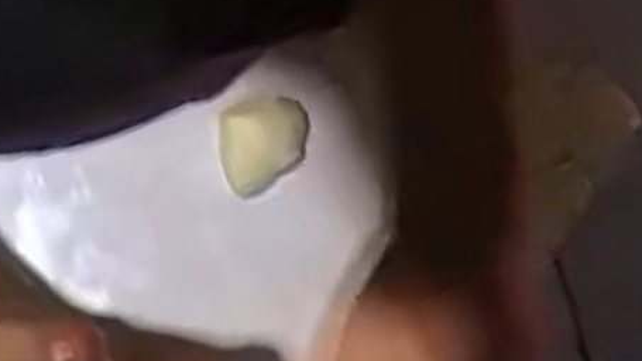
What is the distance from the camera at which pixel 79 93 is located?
1.759 ft

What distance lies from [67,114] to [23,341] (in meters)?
0.185

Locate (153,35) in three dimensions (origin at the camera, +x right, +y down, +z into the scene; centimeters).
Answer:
(-8.3, -7.2, 53.9)

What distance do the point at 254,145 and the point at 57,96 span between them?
3.98 inches

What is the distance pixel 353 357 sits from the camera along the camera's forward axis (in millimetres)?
375

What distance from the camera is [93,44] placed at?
536 millimetres

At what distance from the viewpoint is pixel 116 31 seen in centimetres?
53.7

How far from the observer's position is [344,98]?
553mm

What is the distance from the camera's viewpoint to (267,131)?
0.550 metres

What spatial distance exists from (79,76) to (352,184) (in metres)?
0.148

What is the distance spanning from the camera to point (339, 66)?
552 mm

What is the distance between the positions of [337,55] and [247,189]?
0.081 meters

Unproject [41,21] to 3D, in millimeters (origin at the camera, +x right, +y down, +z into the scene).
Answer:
(-137, -78, 531)

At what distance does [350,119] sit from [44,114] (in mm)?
153

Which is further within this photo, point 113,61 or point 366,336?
point 113,61

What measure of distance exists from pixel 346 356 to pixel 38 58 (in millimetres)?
245

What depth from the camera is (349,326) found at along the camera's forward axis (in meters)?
0.380

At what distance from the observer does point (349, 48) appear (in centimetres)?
54.3

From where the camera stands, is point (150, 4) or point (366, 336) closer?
point (366, 336)

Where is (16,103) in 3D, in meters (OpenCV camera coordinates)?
(-0.150, -0.038, 0.531)
